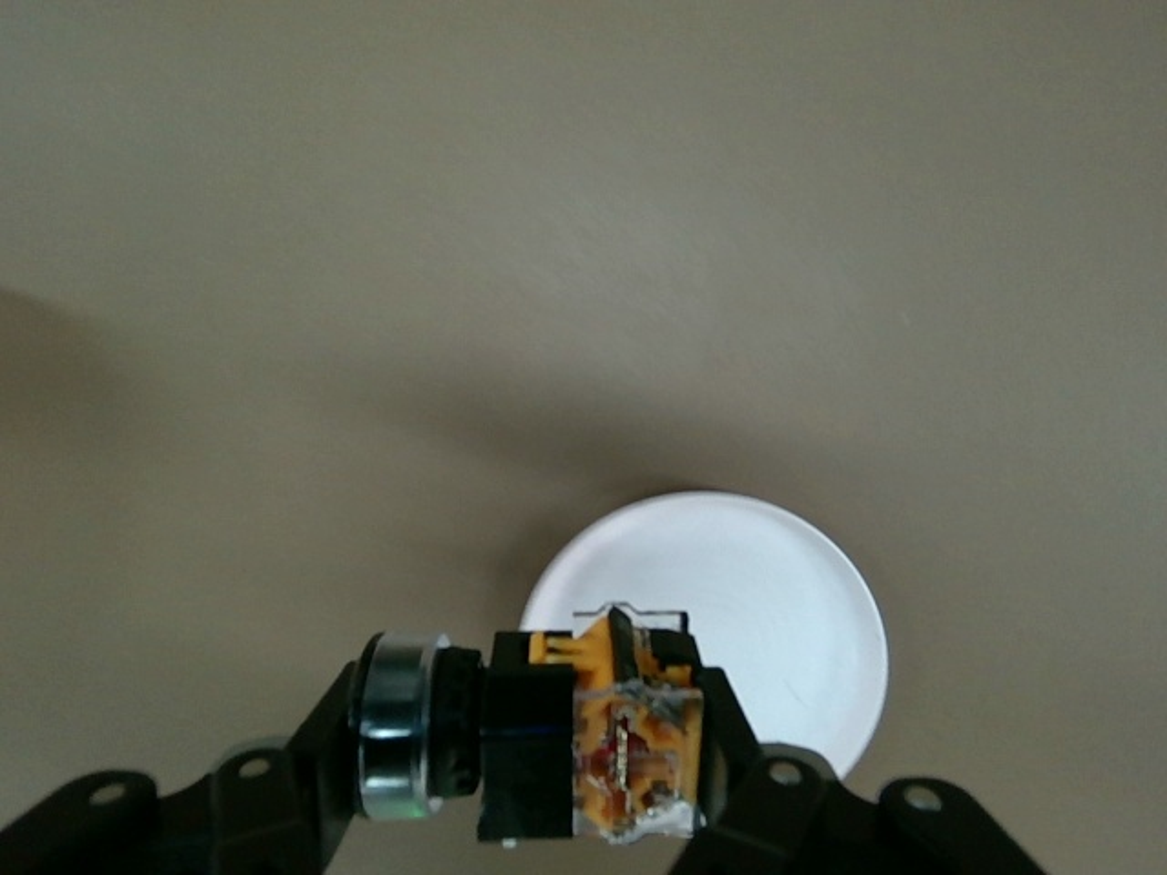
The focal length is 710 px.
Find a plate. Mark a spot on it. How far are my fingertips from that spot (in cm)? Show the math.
Where the fingertips would meet: pixel (541, 697), depth ≈ 16.4 cm
Plate: pixel (784, 615), depth ≈ 36.4 cm
Forward = object depth − fingertip depth = 36.4 − 16.4 = 20.0 cm
Right of the fingertips ≈ 11.2 cm
Down from the fingertips ≈ 3.1 cm
Distance = √(forward² + right² + down²) = √(20.0² + 11.2² + 3.1²) = 23.1 cm
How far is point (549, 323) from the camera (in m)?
0.351
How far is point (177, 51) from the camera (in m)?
0.341
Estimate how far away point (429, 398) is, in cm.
36.0
